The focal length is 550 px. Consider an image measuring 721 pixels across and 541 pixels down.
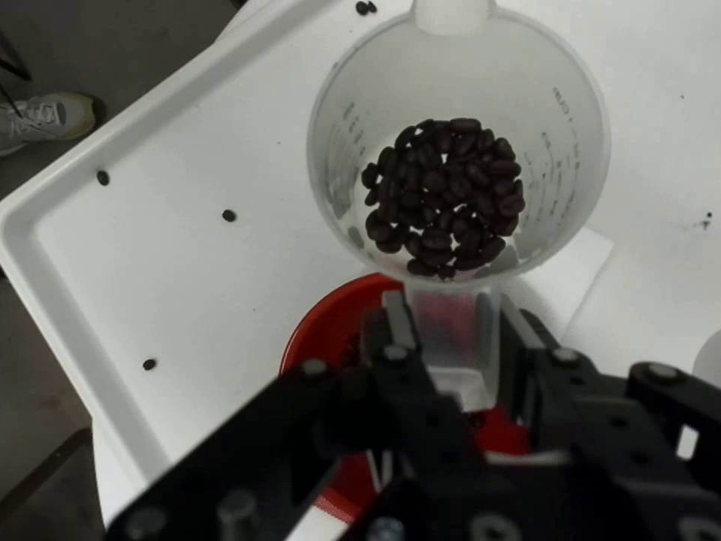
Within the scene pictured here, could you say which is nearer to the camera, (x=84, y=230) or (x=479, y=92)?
(x=479, y=92)

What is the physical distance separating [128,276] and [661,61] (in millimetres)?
405

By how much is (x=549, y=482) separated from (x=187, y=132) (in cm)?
38.1

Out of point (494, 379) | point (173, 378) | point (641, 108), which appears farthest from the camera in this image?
point (173, 378)

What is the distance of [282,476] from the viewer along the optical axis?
10.2 cm

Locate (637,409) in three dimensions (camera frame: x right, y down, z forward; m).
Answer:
(0.051, 0.026, 0.105)

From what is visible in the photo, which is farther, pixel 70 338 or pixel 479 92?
pixel 70 338

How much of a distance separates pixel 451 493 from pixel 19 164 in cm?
141.3

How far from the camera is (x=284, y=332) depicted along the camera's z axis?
40.9 centimetres

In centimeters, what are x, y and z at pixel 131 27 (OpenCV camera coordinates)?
(-49.0, -52.1, 116.5)

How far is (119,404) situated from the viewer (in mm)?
420

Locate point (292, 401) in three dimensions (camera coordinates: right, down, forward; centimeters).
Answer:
(-1.4, 2.6, 11.0)

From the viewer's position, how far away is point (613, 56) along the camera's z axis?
0.370 meters

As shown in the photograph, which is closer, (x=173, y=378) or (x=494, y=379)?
(x=494, y=379)

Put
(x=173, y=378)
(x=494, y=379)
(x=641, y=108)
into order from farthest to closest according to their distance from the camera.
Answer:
(x=173, y=378) > (x=641, y=108) > (x=494, y=379)

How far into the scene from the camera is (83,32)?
1179mm

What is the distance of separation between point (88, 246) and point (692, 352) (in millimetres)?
443

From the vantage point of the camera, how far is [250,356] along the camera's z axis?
41.3cm

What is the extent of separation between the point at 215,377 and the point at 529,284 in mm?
241

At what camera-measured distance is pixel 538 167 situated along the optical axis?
0.554 feet

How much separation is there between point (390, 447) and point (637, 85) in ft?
1.156

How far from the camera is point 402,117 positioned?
172 mm

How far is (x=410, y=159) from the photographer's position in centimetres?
17.2
